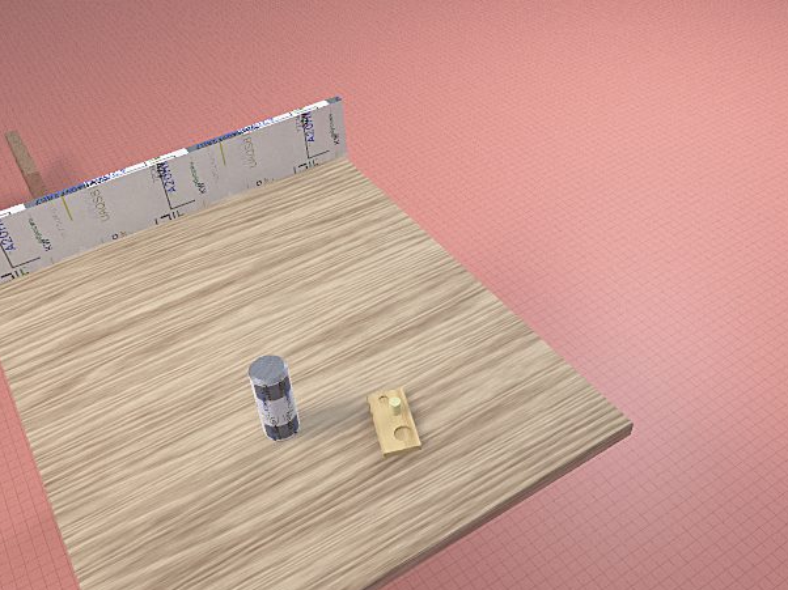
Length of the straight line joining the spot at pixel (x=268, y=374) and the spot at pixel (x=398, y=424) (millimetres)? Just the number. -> 207
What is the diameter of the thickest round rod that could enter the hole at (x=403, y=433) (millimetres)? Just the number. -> 27
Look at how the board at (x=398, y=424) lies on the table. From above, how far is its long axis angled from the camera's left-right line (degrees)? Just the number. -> 76
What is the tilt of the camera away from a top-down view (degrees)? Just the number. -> 47
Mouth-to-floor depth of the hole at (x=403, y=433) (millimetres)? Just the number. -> 6
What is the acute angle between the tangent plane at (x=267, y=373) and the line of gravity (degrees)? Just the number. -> 88
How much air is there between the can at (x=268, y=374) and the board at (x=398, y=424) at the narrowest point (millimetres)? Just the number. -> 105
